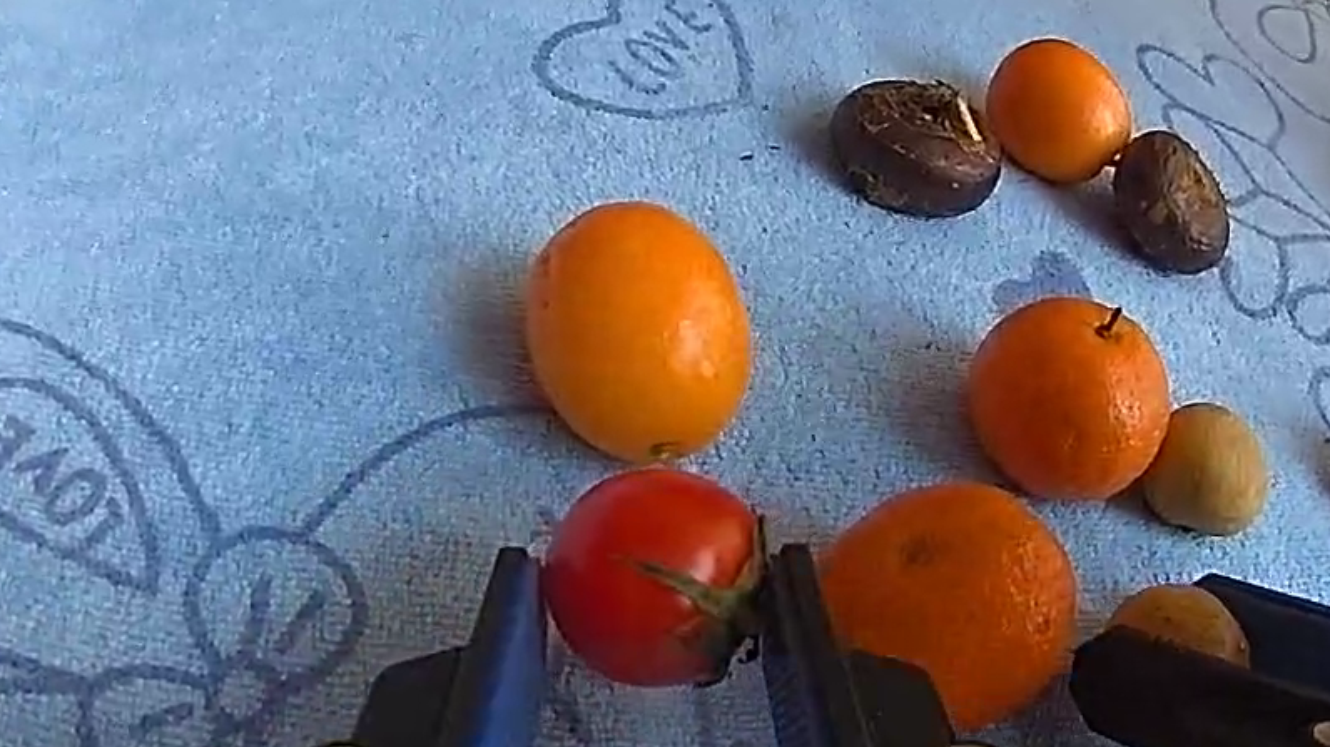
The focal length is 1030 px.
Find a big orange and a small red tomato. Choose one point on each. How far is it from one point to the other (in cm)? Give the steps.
Big orange: pixel (630, 301), depth ≈ 15.8 cm
Small red tomato: pixel (659, 557), depth ≈ 11.2 cm
Offset across the image ≈ 2.9 cm
Depth offset = 15.8 − 11.2 = 4.6 cm
Distance = √(offset across the image² + depth offset²) = √(2.9² + 4.6²) = 5.4 cm
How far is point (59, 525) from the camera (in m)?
0.14
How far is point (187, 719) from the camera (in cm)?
12.1
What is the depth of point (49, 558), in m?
0.13
